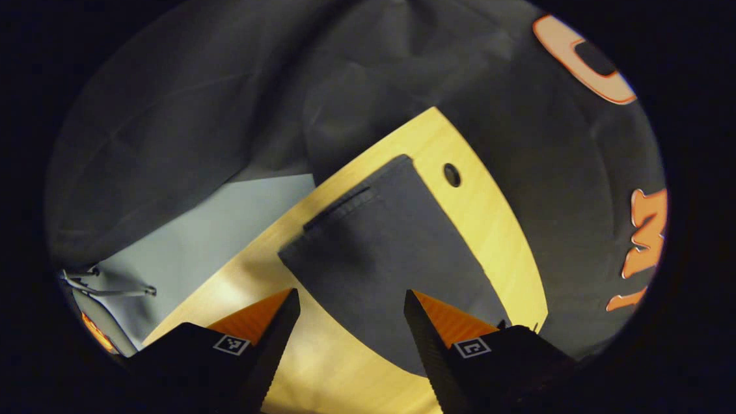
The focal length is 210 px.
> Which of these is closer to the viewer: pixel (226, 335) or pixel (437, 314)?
pixel (226, 335)
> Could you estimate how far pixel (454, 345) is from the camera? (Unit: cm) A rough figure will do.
7 centimeters
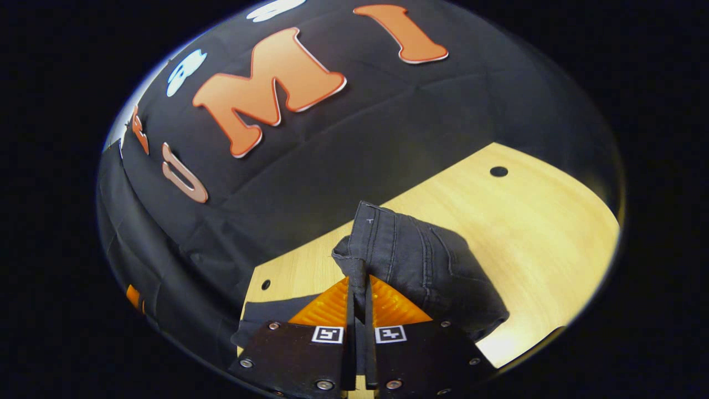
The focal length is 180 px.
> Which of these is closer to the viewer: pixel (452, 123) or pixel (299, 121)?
pixel (299, 121)
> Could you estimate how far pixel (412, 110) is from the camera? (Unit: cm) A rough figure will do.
36 centimeters
